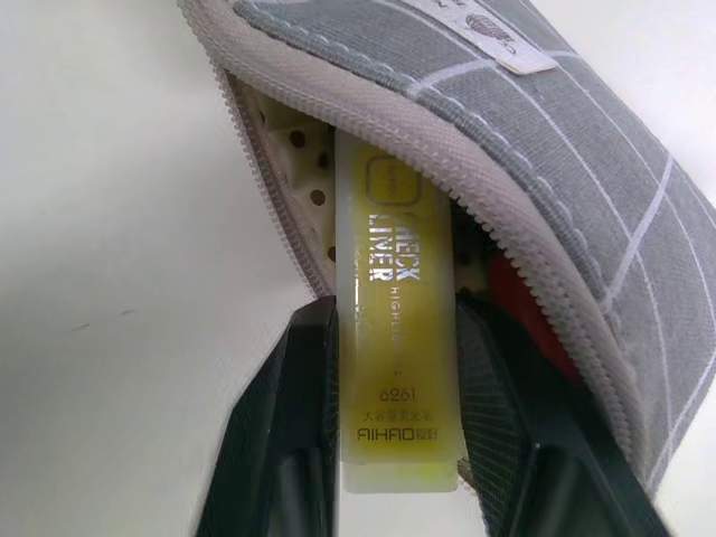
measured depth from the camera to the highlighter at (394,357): 8.8 cm
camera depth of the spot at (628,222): 8.2 cm
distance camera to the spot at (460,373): 8.7 cm
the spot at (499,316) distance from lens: 8.2 cm
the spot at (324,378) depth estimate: 6.8 cm
